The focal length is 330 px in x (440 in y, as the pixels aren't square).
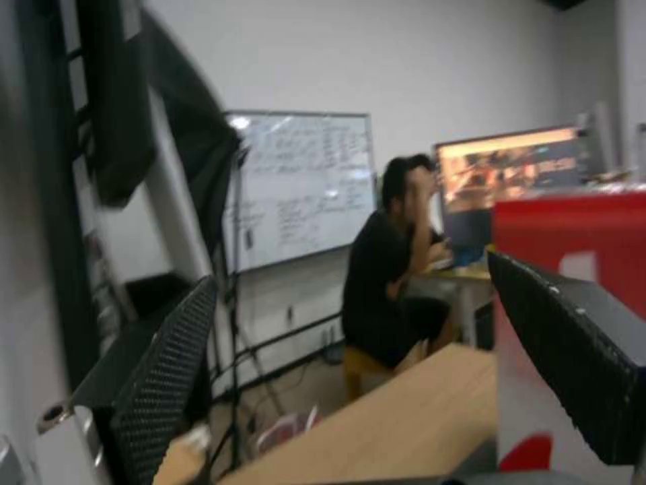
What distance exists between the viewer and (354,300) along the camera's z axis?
1.666 metres

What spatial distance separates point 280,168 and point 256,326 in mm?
1004

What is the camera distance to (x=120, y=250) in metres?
2.044

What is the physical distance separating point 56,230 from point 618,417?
2.112 feet

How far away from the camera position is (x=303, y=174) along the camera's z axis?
2600mm

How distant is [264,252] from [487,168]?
1.572 m

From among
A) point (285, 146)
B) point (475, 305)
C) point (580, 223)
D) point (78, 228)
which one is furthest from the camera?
point (285, 146)

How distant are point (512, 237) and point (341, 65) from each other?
2790 millimetres

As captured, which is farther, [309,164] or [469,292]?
[309,164]

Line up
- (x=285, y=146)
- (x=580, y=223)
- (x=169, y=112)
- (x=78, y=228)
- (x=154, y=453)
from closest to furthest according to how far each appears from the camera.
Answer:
1. (x=154, y=453)
2. (x=580, y=223)
3. (x=78, y=228)
4. (x=169, y=112)
5. (x=285, y=146)

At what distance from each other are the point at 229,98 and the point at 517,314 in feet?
8.306

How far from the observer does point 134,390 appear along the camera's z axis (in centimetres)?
7.3

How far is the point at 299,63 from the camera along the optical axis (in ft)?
8.775

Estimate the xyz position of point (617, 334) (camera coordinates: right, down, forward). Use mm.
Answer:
(68, 15, 74)

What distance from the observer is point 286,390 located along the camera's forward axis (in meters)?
2.561

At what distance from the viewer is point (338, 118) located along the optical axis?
110.58 inches

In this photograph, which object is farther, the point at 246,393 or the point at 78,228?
the point at 246,393

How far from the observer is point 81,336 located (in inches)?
20.38

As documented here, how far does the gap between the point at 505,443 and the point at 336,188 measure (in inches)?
96.67

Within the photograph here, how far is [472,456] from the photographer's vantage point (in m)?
0.494

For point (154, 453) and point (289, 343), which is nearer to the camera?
point (154, 453)

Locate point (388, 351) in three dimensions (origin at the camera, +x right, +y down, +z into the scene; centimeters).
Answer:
(31.9, 38.4, 156.2)

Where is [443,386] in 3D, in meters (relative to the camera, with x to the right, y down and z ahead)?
(0.254, 0.223, 0.682)
